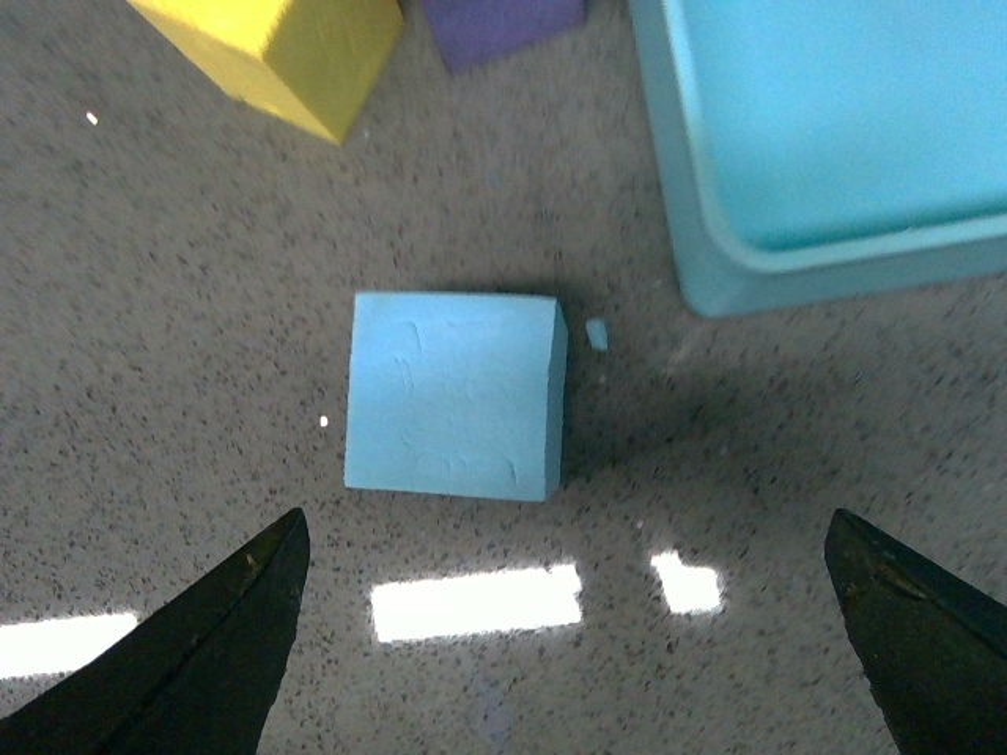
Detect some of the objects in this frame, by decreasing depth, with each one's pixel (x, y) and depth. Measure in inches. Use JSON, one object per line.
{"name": "yellow block", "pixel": [313, 65], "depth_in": 8.7}
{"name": "light blue cube", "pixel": [450, 394], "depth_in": 7.2}

